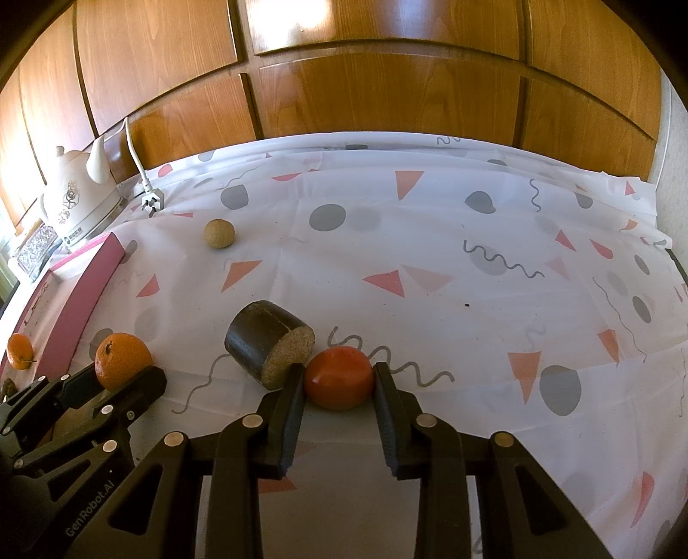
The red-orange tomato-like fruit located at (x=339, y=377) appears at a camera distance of 10.4 centimetres.
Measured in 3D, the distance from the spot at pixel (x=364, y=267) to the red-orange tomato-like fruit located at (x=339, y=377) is 8.6 centimetres.
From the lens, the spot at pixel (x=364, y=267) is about 17.0 centimetres away.
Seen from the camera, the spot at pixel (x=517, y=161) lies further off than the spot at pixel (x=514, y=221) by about 7.2 centimetres.
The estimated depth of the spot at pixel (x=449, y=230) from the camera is 18.7 centimetres.
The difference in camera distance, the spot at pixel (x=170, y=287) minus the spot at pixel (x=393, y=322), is 3.2 centimetres.
